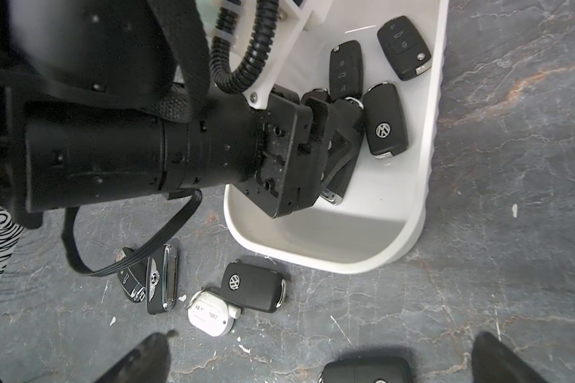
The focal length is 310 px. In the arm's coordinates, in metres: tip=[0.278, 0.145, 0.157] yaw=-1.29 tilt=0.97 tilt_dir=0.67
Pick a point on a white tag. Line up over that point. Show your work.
White tag: pixel (212, 312)
Going straight down, the gripper lands at: (426, 322)
Offset right in the image ≈ -0.192 m
Offset up in the image ≈ 0.003 m
Image right, in the arm's axes = (cos(yaw), sin(yaw)) = (cos(-1.29), sin(-1.29)) = (0.277, -0.961)
Image up, in the arm's axes = (-sin(yaw), cos(yaw)) = (0.961, 0.277)
Move = offset right · image right + offset up · image up = -0.192 · (0.277, -0.961) + 0.003 · (0.961, 0.277) = (-0.050, 0.185) m
Target = tip + move = (0.278, 0.145) + (-0.050, 0.185) = (0.228, 0.330) m
Distance to move = √((-0.050)² + 0.185²) = 0.192 m
Lined up before moving (within 0.02 m)? 0.192 ≥ 0.02, so no
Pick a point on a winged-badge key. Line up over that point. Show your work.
Winged-badge key: pixel (161, 279)
Going straight down, the gripper lands at: (426, 322)
Offset right in the image ≈ -0.268 m
Offset up in the image ≈ 0.033 m
Image right, in the arm's axes = (cos(yaw), sin(yaw)) = (cos(-1.29), sin(-1.29)) = (0.277, -0.961)
Image up, in the arm's axes = (-sin(yaw), cos(yaw)) = (0.961, 0.277)
Move = offset right · image right + offset up · image up = -0.268 · (0.277, -0.961) + 0.033 · (0.961, 0.277) = (-0.043, 0.267) m
Target = tip + move = (0.278, 0.145) + (-0.043, 0.267) = (0.235, 0.412) m
Distance to move = √((-0.043)² + 0.267²) = 0.270 m
Lined up before moving (within 0.02 m)? 0.270 ≥ 0.02, so no
